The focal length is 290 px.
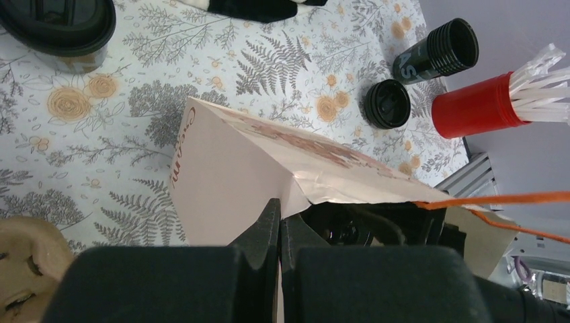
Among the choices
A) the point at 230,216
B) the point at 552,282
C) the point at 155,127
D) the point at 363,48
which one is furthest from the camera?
the point at 552,282

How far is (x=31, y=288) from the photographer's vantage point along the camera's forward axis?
274 mm

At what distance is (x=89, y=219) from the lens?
32.6 centimetres

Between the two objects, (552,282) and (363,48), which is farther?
(552,282)

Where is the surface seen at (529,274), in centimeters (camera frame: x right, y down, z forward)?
(66.6, 30.2, 78.3)

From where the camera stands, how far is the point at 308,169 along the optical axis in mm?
150

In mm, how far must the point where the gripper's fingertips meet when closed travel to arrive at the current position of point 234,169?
51

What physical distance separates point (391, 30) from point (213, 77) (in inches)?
16.44

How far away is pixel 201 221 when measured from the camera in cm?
21.9

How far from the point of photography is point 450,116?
0.625 metres

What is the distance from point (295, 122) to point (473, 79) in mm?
521

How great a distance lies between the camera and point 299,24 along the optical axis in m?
0.496

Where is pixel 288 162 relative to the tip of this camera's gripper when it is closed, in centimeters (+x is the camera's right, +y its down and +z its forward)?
(0.3, -2.0, 0.6)

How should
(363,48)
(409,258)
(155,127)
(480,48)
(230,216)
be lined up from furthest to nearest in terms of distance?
(480,48), (363,48), (155,127), (230,216), (409,258)

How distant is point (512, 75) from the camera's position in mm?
524

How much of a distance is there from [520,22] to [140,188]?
0.780 meters

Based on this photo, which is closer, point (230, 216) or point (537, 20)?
point (230, 216)

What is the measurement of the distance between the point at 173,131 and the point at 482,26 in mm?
708

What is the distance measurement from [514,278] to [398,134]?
541 mm

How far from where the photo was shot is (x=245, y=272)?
1.59 inches

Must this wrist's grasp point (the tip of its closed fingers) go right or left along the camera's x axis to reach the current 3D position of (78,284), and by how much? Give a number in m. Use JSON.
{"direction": "left", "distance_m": 0.021}

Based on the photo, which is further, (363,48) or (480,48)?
(480,48)

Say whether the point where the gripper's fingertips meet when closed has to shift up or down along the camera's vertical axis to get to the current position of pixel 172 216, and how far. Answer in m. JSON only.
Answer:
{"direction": "down", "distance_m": 0.047}

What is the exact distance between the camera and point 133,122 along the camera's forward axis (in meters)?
0.357

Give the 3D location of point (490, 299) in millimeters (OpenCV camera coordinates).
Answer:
(118, 78, 166)

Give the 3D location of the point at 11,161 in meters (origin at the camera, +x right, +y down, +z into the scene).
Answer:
(-0.286, -0.004, 0.298)

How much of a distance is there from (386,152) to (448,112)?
0.189 m
